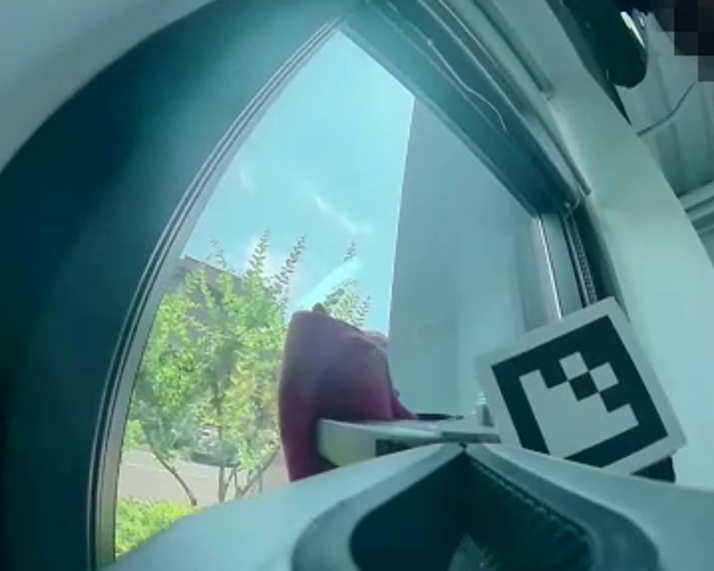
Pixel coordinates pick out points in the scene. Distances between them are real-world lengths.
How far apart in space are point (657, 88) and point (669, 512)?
2075mm

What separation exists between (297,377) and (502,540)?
0.485ft

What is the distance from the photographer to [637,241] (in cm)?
50.2

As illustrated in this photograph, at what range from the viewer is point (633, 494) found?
0.139 feet

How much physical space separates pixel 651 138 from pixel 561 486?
1.971 metres

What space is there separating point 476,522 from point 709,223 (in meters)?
2.459

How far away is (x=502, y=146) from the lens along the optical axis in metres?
0.563

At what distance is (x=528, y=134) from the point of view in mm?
526

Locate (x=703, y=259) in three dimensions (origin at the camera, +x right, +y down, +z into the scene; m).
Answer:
(0.702, -0.063, 0.354)

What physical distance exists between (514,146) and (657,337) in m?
0.523

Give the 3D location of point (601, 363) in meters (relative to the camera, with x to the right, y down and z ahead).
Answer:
(0.086, 0.029, 0.082)

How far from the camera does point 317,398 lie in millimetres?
190

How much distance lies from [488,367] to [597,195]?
0.850 metres

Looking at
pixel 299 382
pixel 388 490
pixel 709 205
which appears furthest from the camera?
pixel 709 205

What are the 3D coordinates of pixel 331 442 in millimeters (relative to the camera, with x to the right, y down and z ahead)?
(-19, 92, 171)

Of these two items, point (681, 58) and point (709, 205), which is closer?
point (681, 58)

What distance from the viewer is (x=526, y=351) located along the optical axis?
0.099 metres

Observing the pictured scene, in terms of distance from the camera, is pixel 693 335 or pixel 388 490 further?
pixel 693 335

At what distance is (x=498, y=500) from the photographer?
0.072m

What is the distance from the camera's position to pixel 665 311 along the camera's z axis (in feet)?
1.330

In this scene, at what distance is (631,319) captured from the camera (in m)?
0.469

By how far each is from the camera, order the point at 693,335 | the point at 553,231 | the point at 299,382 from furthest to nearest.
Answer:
the point at 553,231 → the point at 693,335 → the point at 299,382
